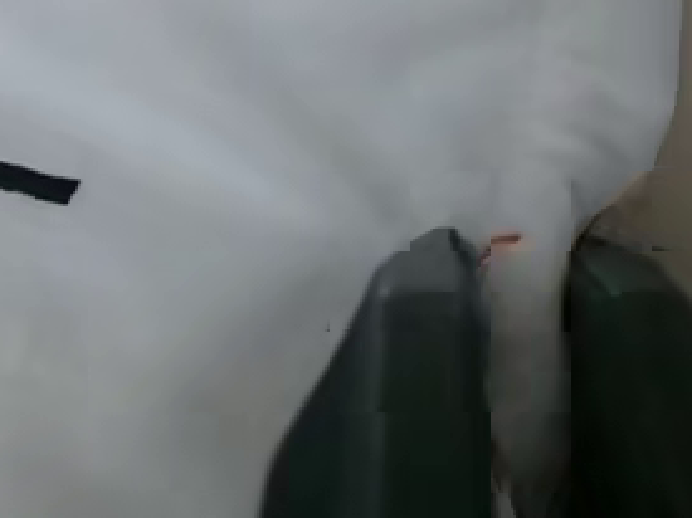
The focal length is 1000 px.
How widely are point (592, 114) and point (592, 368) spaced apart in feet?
0.089

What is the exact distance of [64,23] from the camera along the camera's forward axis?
10.8 centimetres

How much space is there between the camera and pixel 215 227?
10.1 centimetres

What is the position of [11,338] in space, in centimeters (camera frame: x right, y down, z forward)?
(-3.3, 0.8, 10.2)

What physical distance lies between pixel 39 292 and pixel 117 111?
0.066ft

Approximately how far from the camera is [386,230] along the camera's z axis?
3.79 inches

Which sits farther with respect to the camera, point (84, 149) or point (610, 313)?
point (84, 149)

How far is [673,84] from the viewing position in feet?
0.296

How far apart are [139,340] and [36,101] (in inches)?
1.13

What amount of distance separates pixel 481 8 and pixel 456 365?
41 mm

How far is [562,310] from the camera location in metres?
0.087

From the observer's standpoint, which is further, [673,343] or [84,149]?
[84,149]

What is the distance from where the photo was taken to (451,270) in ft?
0.273

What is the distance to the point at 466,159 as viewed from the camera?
0.095 metres

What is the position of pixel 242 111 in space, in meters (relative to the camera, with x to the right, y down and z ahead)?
(-0.011, -0.015, 0.102)

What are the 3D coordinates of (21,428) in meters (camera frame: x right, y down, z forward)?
(-0.032, 0.017, 0.102)

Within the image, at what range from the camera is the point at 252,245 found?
3.94 inches

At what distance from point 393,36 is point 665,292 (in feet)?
0.123

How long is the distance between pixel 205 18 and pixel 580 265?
1.87 inches

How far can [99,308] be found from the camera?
0.330ft
